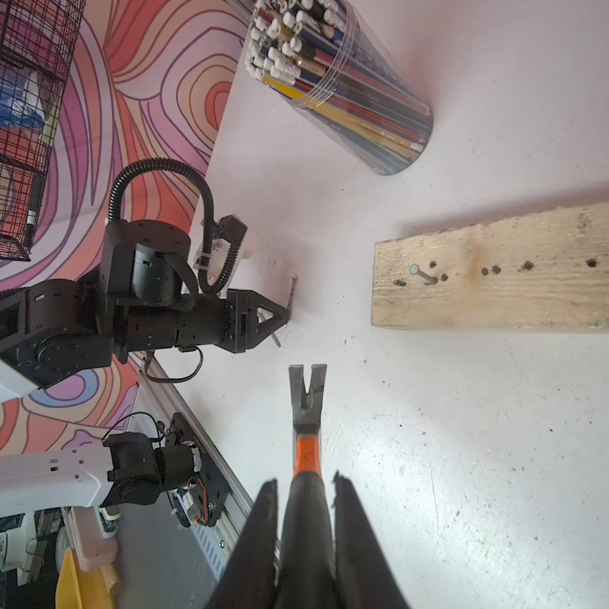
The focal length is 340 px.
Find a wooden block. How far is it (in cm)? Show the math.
Pixel: (561, 269)
Endpoints: (518, 216), (518, 328)
Size in pixels = 328 - 216 = 112 px
Real size: about 7.9 cm
Depth = focal length * real size / size in pixels = 340 * 7.9 / 112 = 24.0 cm
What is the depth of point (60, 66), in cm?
48.8
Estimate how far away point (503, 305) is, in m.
0.259
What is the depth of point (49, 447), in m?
0.710
